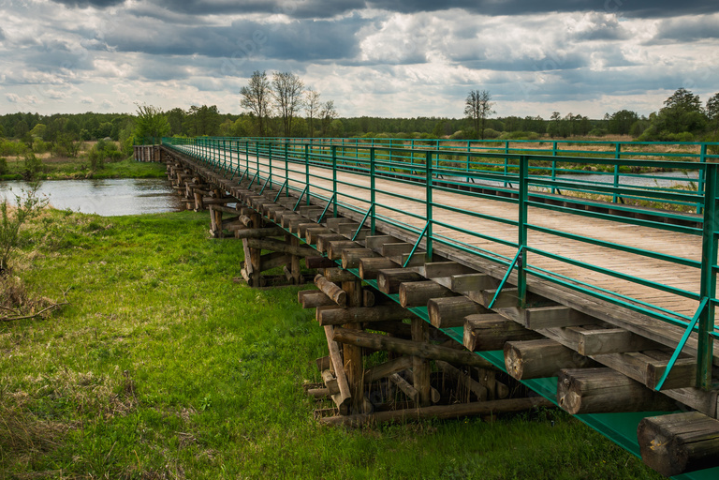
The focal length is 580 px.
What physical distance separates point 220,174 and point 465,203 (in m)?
12.5

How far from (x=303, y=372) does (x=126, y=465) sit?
338 cm

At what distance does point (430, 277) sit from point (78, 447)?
14.9ft

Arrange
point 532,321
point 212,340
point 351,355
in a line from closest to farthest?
1. point 532,321
2. point 351,355
3. point 212,340

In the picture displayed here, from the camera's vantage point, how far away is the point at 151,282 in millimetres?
14427

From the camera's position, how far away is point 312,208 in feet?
33.7

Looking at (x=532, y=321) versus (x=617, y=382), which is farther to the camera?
(x=532, y=321)

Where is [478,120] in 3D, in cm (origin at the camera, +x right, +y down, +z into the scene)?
(1306, -1318, 6492)

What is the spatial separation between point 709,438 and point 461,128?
79.6m

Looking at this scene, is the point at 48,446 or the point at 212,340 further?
the point at 212,340

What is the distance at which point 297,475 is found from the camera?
260 inches

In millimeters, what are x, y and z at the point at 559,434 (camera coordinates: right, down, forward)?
(2447, 2389, 7455)

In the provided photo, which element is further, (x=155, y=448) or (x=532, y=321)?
(x=155, y=448)

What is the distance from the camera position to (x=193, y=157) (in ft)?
101

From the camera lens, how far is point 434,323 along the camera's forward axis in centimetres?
509

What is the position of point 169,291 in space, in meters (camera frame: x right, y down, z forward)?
(-4.56, 1.23, 13.72)

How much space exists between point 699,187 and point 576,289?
5.80 metres

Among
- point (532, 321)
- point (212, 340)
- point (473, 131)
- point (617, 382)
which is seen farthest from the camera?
point (473, 131)

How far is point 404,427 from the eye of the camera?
7553 mm

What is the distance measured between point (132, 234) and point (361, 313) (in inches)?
625

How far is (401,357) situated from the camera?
7.84 m

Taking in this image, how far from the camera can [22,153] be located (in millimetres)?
61388

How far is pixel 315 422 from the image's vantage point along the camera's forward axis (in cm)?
780
